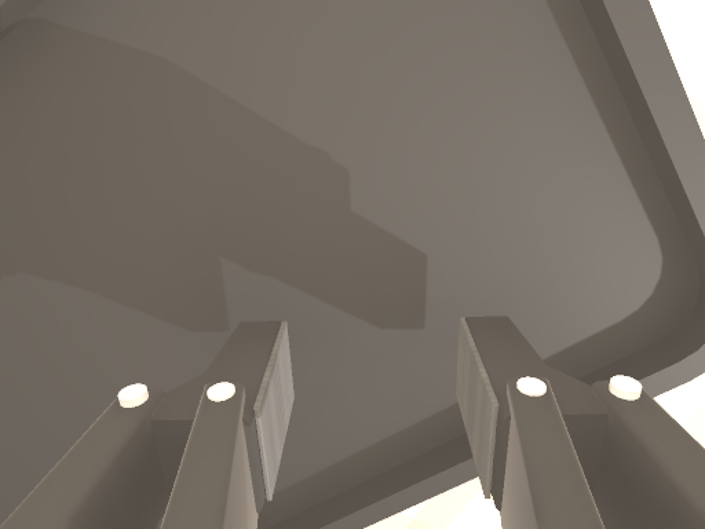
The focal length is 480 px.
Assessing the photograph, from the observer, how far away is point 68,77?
0.105 metres

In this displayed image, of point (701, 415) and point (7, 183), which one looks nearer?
point (7, 183)

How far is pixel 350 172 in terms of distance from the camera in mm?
111

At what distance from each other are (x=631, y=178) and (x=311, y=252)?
0.075 metres

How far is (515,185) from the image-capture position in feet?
0.363

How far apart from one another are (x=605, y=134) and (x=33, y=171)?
0.427 ft

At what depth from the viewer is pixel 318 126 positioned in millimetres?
107

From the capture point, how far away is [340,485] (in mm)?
148

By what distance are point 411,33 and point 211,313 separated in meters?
0.082

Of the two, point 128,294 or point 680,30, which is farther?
point 128,294

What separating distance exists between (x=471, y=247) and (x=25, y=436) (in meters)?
0.141

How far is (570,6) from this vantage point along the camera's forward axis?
0.097 meters

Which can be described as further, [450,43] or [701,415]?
[701,415]

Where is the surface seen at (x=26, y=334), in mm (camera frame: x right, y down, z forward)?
(-88, 19, 130)

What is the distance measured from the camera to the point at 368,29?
9.9 centimetres

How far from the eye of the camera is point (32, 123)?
0.357 ft

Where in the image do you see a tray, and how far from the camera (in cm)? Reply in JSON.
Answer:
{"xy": [338, 218], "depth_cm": 11.5}

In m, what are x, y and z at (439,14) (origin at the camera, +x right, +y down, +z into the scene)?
(0.018, -0.051, 0.098)
